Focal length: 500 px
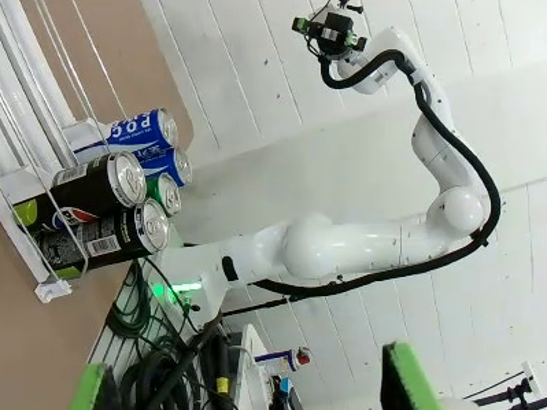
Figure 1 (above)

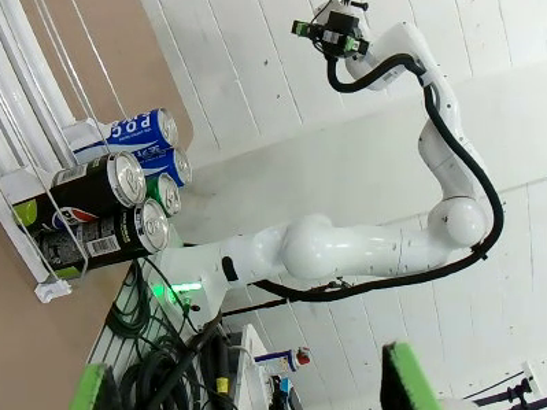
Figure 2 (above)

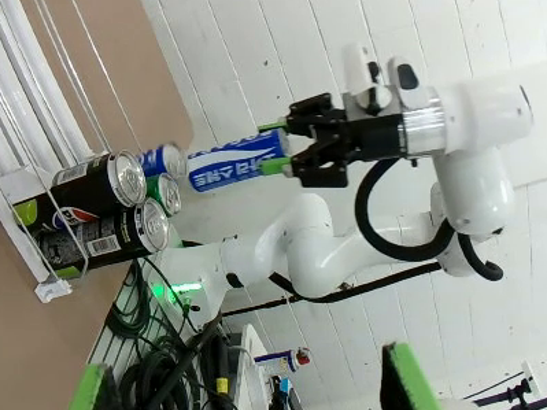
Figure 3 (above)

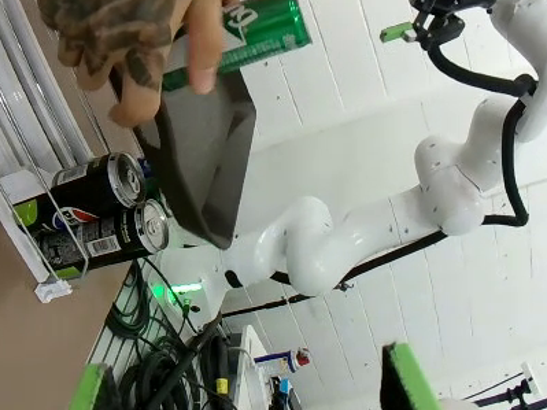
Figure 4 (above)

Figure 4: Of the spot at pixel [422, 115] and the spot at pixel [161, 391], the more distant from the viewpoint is the spot at pixel [422, 115].
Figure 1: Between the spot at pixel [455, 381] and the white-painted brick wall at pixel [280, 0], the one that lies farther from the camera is the spot at pixel [455, 381].
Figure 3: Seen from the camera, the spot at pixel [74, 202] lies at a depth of 1.5 feet.
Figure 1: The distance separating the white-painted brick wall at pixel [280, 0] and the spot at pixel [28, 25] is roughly 4.7 feet.
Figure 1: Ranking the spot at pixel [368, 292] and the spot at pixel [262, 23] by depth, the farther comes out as the spot at pixel [368, 292].
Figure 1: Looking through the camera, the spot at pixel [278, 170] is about 7.0 feet away.
